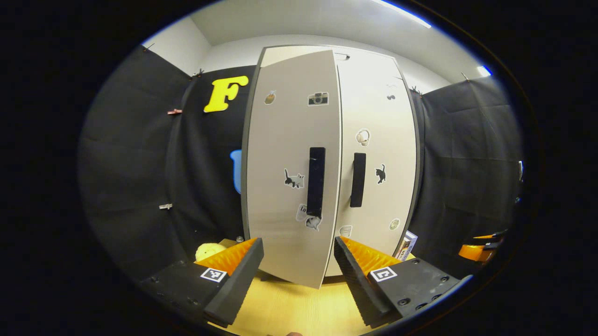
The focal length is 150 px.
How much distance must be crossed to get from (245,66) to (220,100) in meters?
0.350

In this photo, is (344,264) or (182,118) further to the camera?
(182,118)

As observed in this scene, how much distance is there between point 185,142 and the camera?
0.754 meters

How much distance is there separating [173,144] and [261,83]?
2.623 ft

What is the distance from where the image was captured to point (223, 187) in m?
0.779

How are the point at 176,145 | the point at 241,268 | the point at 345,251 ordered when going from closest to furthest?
the point at 241,268 < the point at 345,251 < the point at 176,145

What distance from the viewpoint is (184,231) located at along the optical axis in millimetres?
743

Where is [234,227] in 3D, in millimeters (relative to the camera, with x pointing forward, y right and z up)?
(785, -391, -406)

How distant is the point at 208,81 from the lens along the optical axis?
76.4 cm

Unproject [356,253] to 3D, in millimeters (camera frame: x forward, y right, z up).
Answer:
(103, 50, -83)

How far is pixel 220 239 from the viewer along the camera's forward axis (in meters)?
0.787

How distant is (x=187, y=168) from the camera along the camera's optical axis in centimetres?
76.7

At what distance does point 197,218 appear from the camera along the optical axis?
77.4cm

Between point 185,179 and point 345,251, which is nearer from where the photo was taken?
point 345,251

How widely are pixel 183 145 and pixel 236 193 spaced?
0.524 metres

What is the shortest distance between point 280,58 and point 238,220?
925mm

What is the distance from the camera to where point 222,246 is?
574mm
